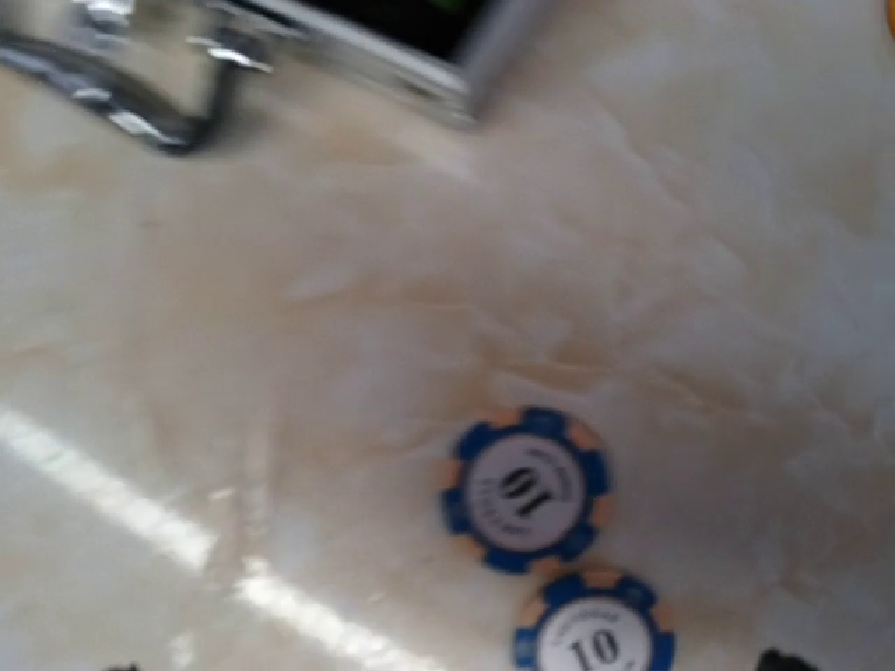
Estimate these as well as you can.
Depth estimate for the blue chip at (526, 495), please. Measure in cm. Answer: 16.8cm
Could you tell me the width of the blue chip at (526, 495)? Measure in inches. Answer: 1.6in
